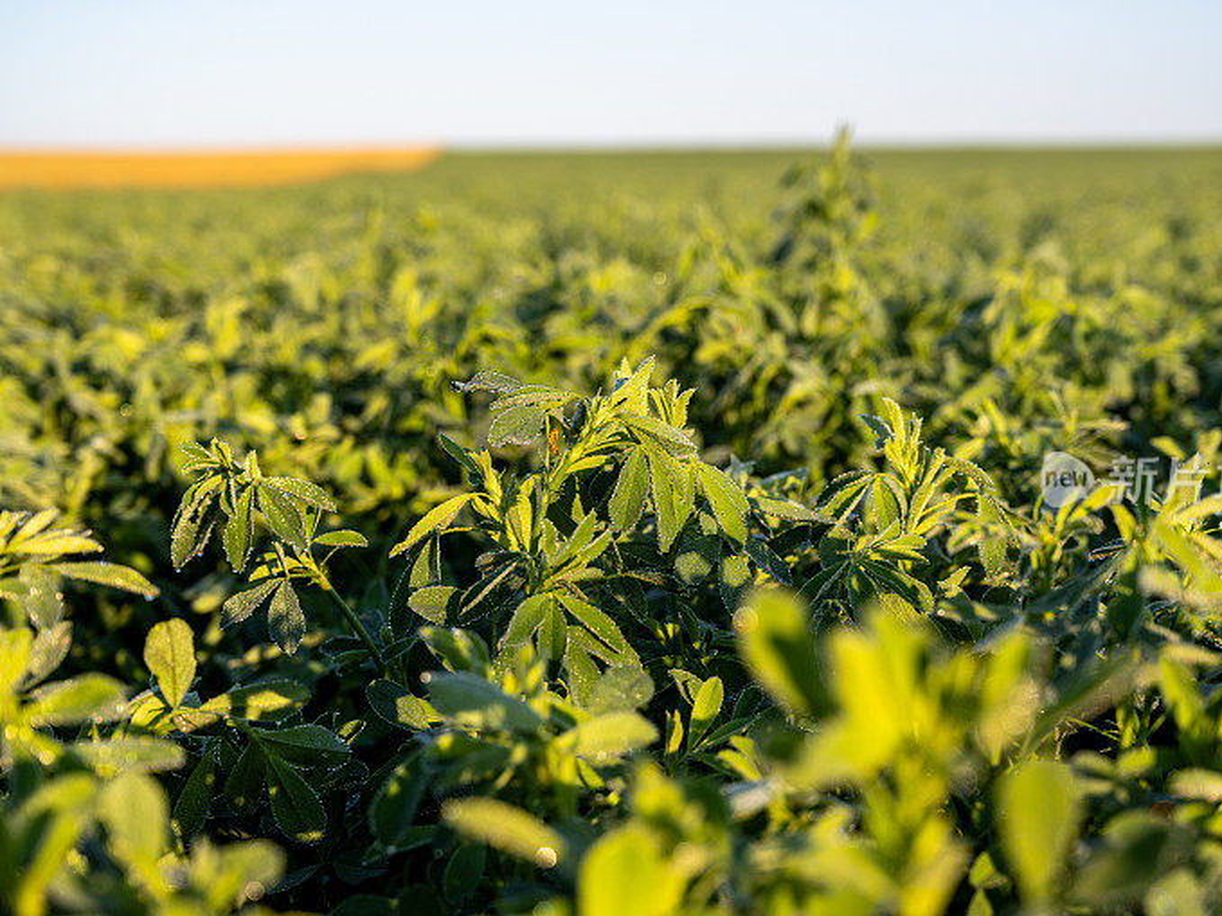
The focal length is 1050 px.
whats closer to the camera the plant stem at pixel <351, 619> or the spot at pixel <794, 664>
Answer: the spot at pixel <794, 664>
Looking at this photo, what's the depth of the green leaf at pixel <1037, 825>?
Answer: 18.1 cm
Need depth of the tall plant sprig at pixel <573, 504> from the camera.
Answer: 32.2 cm
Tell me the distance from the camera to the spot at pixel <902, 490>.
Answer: 32.3 cm
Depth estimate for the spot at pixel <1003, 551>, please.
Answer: 30.8 cm
